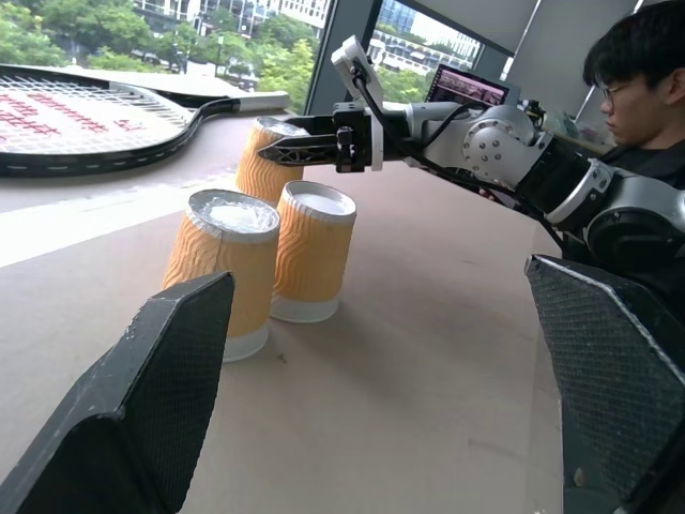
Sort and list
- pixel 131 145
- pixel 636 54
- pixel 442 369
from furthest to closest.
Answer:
pixel 636 54 > pixel 131 145 > pixel 442 369

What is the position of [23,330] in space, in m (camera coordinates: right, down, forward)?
(-0.171, 0.039, 0.223)

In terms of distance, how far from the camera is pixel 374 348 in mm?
308

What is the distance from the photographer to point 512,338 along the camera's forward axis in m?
0.37

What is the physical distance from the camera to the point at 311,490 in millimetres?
200

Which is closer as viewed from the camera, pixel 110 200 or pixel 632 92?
pixel 110 200

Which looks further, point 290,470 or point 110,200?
point 110,200

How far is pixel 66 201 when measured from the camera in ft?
1.12

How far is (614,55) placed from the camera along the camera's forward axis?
2.792 ft

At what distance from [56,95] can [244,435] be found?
1.573 ft

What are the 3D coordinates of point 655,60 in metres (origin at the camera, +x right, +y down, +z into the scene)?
(0.613, -0.388, 0.818)

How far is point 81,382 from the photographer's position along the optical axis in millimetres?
61

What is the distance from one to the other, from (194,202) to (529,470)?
0.26 meters

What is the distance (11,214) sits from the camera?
11.96 inches

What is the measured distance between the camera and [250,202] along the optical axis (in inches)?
10.45

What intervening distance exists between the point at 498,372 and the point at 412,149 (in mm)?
202

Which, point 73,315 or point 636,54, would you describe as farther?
point 636,54

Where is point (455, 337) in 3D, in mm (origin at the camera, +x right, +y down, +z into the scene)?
(93, 66, 350)

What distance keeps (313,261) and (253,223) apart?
6.6 centimetres

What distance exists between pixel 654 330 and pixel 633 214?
32.5 cm

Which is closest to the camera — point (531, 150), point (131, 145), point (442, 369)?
point (442, 369)

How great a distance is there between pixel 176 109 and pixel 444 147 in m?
0.39

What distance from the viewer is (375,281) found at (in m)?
0.39
